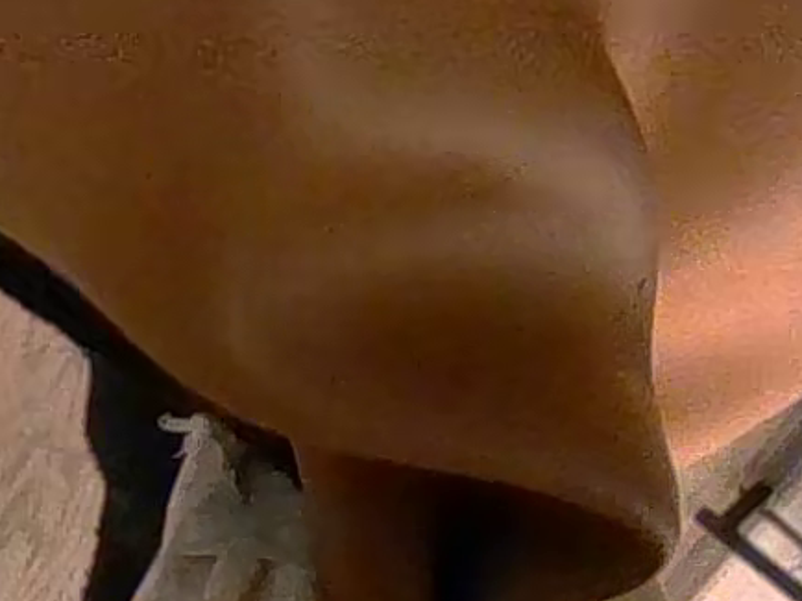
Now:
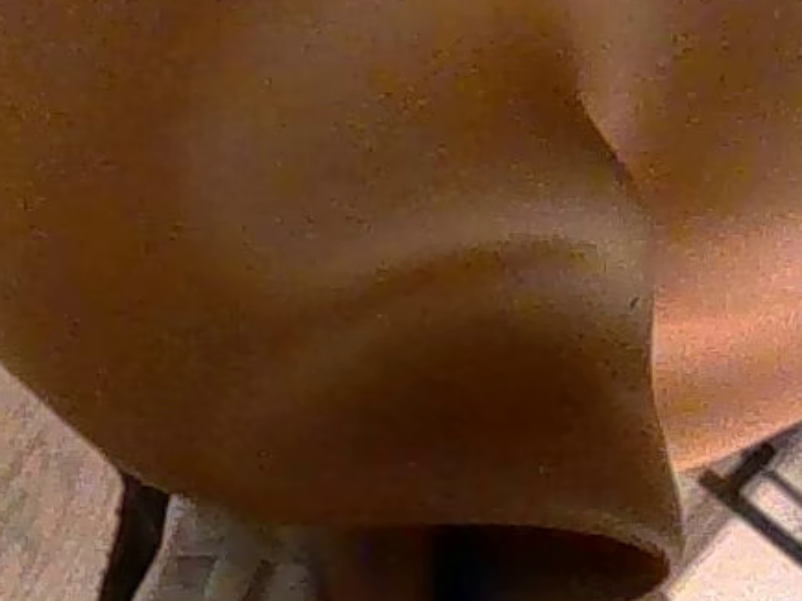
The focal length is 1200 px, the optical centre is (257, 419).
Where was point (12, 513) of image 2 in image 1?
[16, 504]
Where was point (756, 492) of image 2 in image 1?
[753, 531]
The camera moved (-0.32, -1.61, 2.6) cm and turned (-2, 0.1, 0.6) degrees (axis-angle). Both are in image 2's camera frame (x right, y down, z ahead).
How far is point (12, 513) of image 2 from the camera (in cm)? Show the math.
In image 1: (16, 504)
Lens distortion: small
Without the rotation = (16, 504) rotated by (2, -0.1, -0.6) degrees = (15, 465)
Shift in y = 465 - 513 = -48 px
Pixels from centre = 465 - 419 = 46 px
Depth = (focal length * move down - pixels from centre * move ahead) / shift = (1200 * (-1.61) - 46 * 2.6) / (-48) = (-1932 - 119.6) / (-48) = -2051.6 / (-48) = 42.7 cm
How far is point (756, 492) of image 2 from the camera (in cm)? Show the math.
In image 1: (753, 531)
Lens distortion: small
Without the rotation = (753, 531) rotated by (2, -0.1, -0.6) degrees = (750, 484)
Shift in y = 484 - 492 = -8 px, too small to triangulate
Depth: about 258.9 cm
